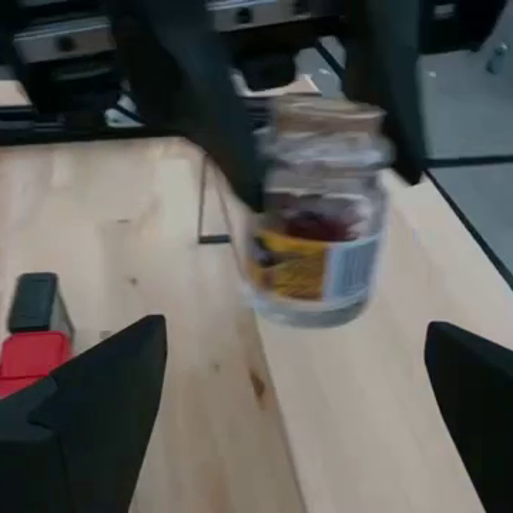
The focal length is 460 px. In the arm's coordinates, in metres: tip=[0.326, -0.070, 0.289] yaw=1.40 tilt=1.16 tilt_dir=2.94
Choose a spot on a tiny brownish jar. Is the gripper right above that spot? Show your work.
Tiny brownish jar: at (311, 214)
Going straight down, the gripper lands: below the picture
Offset right in the picture ≈ 0.002 m
Offset up in the picture ≈ 0.026 m
Picture right, in the arm's axes = (cos(yaw), sin(yaw)) = (cos(1.40), sin(1.40)) = (0.170, 0.985)
Picture up, in the arm's axes = (-sin(yaw), cos(yaw)) = (-0.985, 0.170)
Move = offset right × picture right + offset up × picture up = 0.002 × (0.170, 0.985) + 0.026 × (-0.985, 0.170) = (-0.025, 0.006) m
Target = tip + move = (0.326, -0.070) + (-0.025, 0.006) = (0.301, -0.064) m
Distance to move = √((-0.025)² + 0.006²) = 0.026 m
Lined up (within 0.02 m)? 0.026 ≥ 0.02, so no
